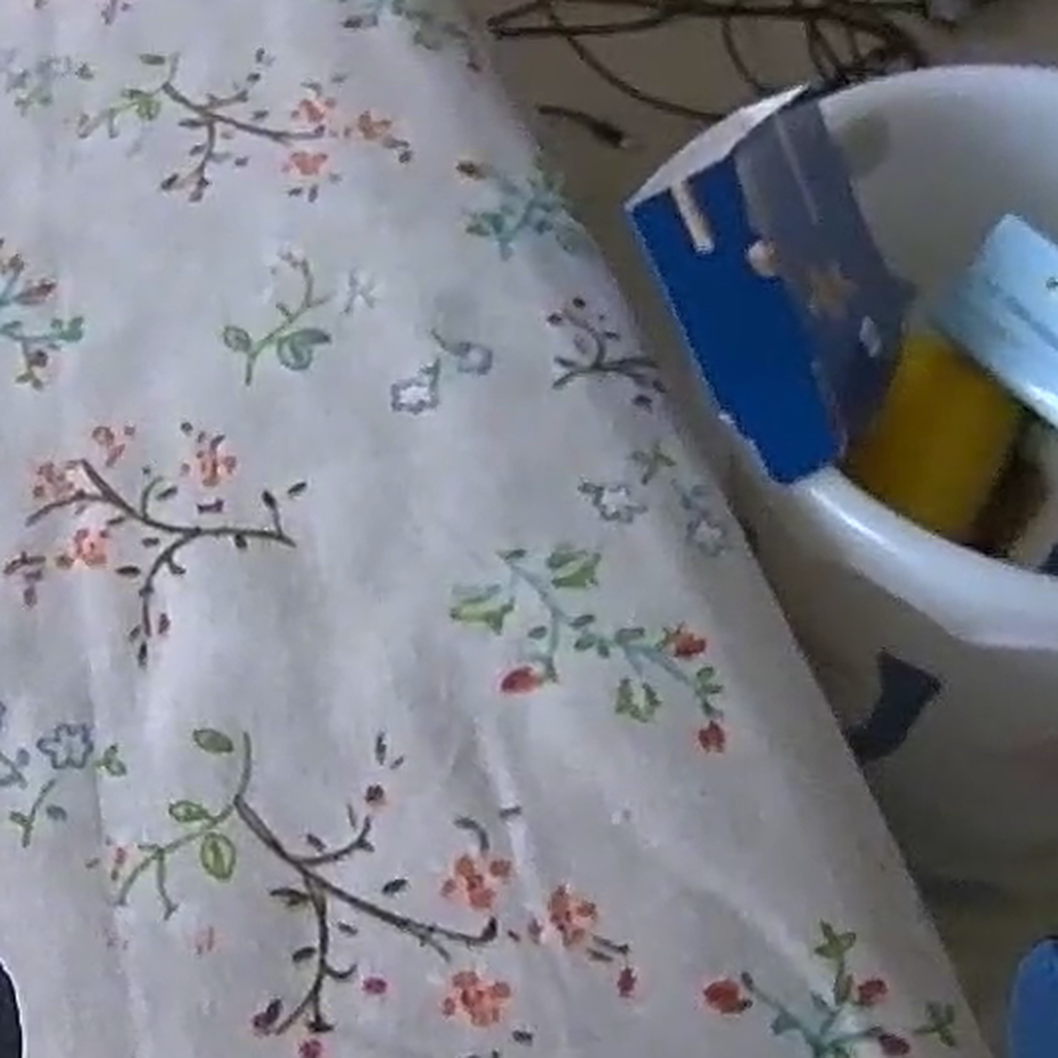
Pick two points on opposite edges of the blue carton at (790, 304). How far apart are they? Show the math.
Real size ≈ 7.9 cm
Edges: (707, 131), (853, 433)
Apparent size = √((853 − 707)² + (433 − 131)²) = 335 px
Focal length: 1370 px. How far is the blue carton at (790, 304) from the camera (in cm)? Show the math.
Depth = focal length × real size / apparent size = 1370 × 7.9 / 335 = 32.3 cm
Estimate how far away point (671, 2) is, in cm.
82.5
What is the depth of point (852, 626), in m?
0.316
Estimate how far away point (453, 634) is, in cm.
27.7
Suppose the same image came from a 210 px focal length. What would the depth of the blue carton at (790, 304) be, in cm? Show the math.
Depth = focal length × real size / apparent size = 210 × 7.9 / 335 = 5.0 cm
